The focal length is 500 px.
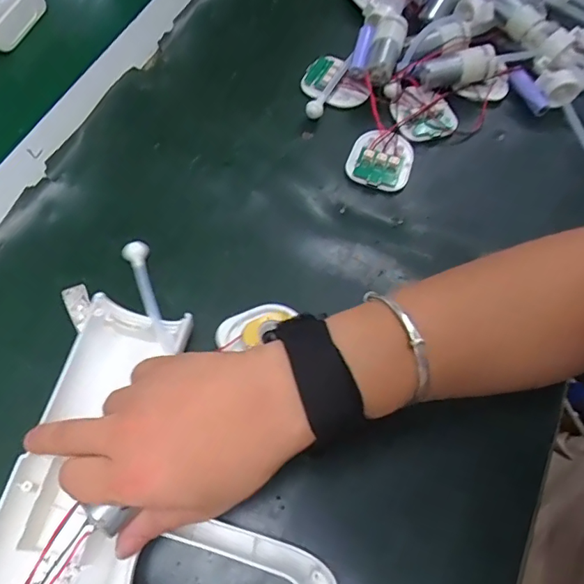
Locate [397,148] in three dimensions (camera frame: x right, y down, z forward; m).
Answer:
(0.085, -0.117, 0.404)

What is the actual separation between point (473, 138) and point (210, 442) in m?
0.34

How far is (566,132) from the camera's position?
422 mm

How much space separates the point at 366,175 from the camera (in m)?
0.40

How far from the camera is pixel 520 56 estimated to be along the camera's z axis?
0.44 meters

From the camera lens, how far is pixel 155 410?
22.9 cm

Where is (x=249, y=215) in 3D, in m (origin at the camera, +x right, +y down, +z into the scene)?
(-0.033, -0.058, 0.380)

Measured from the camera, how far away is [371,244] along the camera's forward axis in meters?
0.37

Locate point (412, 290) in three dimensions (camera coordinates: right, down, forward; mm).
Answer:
(68, -1, 282)

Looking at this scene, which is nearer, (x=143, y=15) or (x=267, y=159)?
(x=267, y=159)

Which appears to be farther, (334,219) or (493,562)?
(334,219)

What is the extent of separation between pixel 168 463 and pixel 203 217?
198 millimetres

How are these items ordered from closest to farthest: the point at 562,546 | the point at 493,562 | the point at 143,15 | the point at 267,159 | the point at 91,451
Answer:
the point at 91,451, the point at 493,562, the point at 562,546, the point at 267,159, the point at 143,15

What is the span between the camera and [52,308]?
0.34 meters

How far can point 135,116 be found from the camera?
0.41m

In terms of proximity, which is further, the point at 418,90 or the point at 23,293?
the point at 418,90

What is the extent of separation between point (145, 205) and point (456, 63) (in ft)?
0.93

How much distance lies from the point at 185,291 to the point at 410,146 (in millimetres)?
218

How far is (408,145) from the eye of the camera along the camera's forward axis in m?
0.41

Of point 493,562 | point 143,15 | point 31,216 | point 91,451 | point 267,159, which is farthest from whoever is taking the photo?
point 143,15

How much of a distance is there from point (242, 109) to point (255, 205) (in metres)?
0.10

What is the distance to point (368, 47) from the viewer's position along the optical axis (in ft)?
1.42

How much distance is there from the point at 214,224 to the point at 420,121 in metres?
0.20
